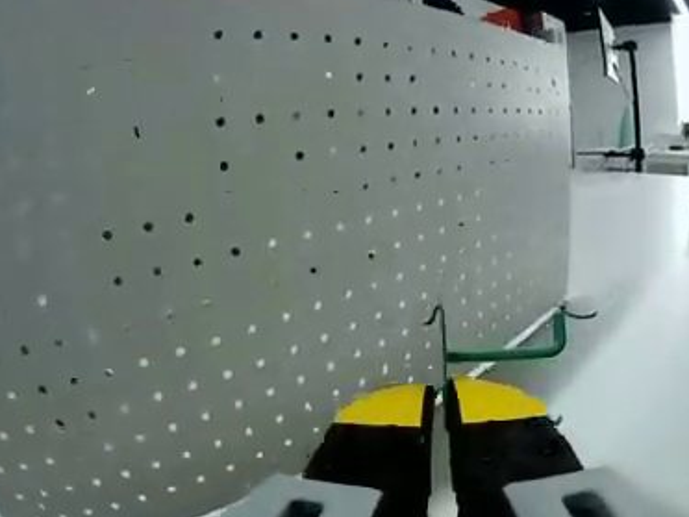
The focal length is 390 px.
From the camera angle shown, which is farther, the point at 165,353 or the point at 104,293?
the point at 165,353

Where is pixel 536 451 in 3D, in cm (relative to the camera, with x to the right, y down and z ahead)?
(3.4, 3.9, 6.3)

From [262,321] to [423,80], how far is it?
221 millimetres

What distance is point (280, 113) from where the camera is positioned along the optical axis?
0.234 metres

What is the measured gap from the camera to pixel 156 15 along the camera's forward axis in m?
0.174

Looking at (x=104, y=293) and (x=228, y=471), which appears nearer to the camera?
(x=104, y=293)

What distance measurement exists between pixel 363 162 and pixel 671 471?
357mm

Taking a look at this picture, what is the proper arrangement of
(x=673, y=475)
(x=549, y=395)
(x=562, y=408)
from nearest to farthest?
1. (x=673, y=475)
2. (x=562, y=408)
3. (x=549, y=395)

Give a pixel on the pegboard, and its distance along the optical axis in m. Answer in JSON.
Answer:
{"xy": [225, 267], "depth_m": 0.237}

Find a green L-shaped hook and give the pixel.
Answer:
[510,353]

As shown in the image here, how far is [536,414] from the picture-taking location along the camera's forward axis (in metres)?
0.076

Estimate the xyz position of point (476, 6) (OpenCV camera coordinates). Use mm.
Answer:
(1340, -2734, 3446)

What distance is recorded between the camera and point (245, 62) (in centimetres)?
21.2

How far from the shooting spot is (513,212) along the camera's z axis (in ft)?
1.295

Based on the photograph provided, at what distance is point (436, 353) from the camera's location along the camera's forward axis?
36.4 cm

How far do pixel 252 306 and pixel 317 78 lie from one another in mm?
155

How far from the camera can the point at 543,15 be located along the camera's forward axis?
354.9 cm

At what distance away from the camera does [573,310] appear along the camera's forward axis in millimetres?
496

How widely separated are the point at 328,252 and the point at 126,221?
13.9cm
